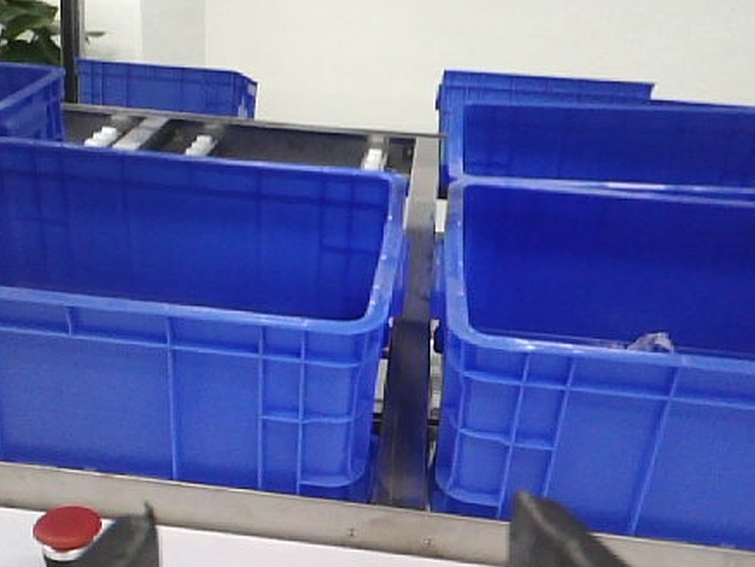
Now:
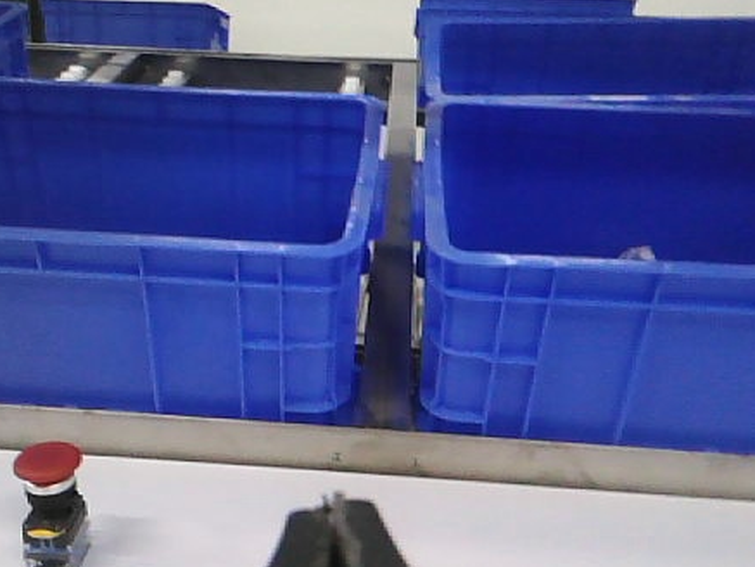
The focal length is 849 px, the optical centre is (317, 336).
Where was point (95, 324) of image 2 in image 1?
[120, 389]
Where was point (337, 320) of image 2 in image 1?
[357, 396]
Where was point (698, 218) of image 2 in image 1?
[714, 307]
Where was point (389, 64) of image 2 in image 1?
[412, 139]
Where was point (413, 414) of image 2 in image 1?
[429, 493]
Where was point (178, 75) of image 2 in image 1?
[206, 140]
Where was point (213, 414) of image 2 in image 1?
[229, 482]
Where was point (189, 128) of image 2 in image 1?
[218, 198]
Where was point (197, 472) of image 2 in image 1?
[211, 541]
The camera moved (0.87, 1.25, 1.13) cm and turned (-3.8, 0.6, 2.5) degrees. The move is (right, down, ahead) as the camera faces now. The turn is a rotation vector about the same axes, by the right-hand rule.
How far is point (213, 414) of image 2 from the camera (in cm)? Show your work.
In image 1: (229, 482)
Lens distortion: small
With the camera's turn undone = (229, 482) rotated by (3.8, -0.6, -2.5) degrees = (226, 429)
Parallax in y = 429 - 414 = 15 px
Pixels from centre = 429 - 336 = 93 px
Depth = (focal length * move down - pixels from centre * move ahead) / parallax = (849 * 1.25 - 93 * 1.13) / 15 = (1061.25 - 105.09) / 15 = 956.16 / 15 = 63.7 cm
